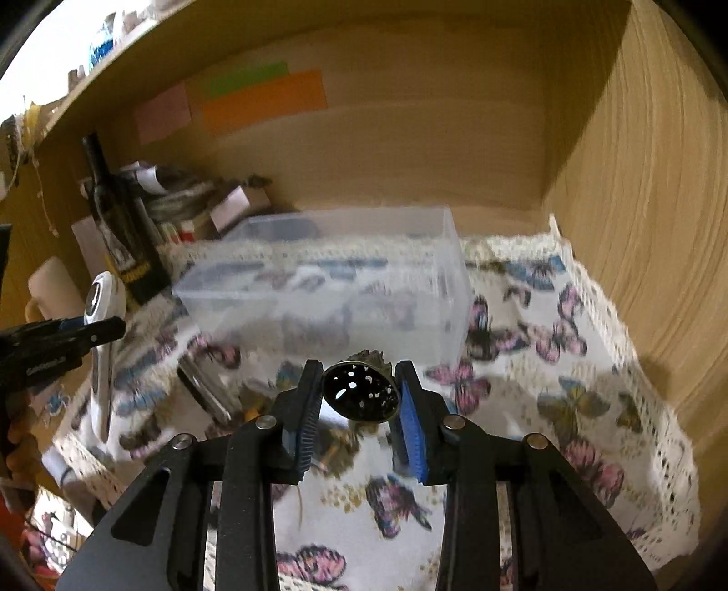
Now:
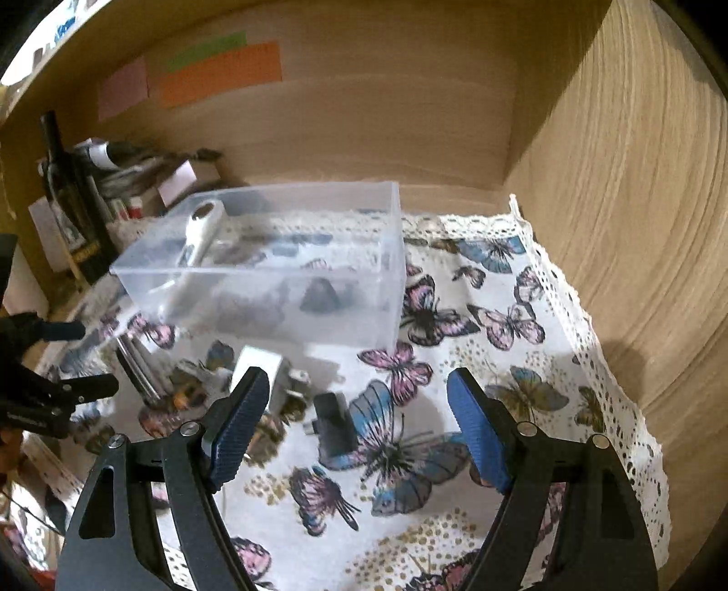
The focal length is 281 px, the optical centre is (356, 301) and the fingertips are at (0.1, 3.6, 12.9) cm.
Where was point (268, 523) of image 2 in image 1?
[344, 529]
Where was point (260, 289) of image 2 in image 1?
[323, 312]
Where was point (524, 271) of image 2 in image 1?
[566, 288]
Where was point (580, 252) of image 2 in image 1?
[616, 267]
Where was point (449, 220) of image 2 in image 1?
[494, 242]
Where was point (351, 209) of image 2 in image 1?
[403, 234]
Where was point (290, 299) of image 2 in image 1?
[354, 321]
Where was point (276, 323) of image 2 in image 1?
[343, 344]
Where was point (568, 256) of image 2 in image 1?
[606, 272]
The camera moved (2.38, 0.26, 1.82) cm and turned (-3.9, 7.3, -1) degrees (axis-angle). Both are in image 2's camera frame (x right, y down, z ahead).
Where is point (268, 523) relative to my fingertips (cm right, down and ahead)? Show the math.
Match in image 1: (344, 529)
Lens distortion: too large to triangulate
Estimated depth ~ 11.7 cm
Right of the camera ~ -5.0 cm
Down from the camera ~ 12.6 cm
Offset = (right, down, depth) - fingertips = (-5.0, 12.6, 11.7) - (0.1, 3.6, 12.9) = (-5.1, 9.0, -1.2) cm
Between the fingers? no
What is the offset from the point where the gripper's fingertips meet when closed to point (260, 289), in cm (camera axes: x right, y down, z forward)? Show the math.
Match in image 1: (323, 312)
Lens distortion: too large to triangulate
Estimated depth ~ 17.7 cm
Right of the camera ~ -6.3 cm
Down from the camera ~ -0.8 cm
Offset = (right, down, depth) - fingertips = (-6.3, -0.8, 17.7) - (0.1, 3.6, 12.9) = (-6.4, -4.4, 4.8) cm
Between the fingers? no
